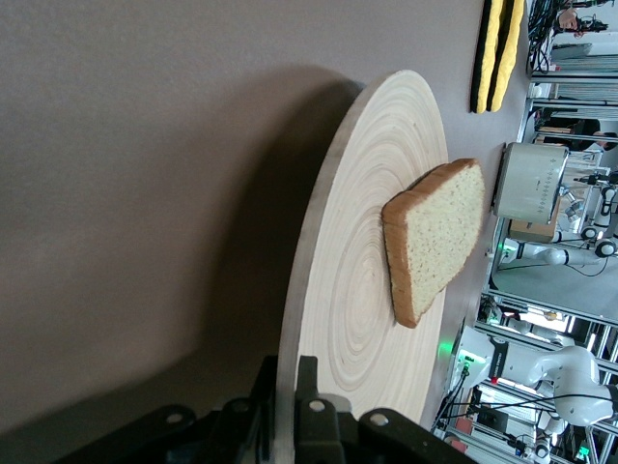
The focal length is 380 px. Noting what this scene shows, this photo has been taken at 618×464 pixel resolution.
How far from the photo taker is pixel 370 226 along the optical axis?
0.780ft

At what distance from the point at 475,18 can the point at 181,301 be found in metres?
0.519

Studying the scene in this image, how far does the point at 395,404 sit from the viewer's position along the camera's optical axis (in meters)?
0.319

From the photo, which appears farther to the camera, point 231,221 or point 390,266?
point 390,266

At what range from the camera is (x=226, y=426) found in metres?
0.106

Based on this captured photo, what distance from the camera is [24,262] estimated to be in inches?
3.68

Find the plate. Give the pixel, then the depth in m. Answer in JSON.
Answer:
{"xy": [357, 290], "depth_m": 0.238}

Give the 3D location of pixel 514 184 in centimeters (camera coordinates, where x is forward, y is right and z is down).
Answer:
(119.1, 64.8, -16.7)

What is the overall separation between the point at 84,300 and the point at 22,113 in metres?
0.052

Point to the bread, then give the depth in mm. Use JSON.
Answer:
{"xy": [435, 237], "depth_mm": 296}

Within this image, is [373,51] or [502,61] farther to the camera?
[502,61]

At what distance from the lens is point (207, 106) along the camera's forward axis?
13.3 centimetres

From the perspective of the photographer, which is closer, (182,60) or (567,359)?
(182,60)

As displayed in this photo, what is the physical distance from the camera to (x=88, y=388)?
4.56 inches

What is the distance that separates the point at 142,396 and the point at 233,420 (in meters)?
0.046

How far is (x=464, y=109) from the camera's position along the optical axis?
539mm

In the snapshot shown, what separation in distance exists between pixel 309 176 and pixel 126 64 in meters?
0.112

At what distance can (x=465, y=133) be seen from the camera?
1.904 feet

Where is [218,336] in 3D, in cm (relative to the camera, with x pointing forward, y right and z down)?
(16.5, -4.1, 4.4)
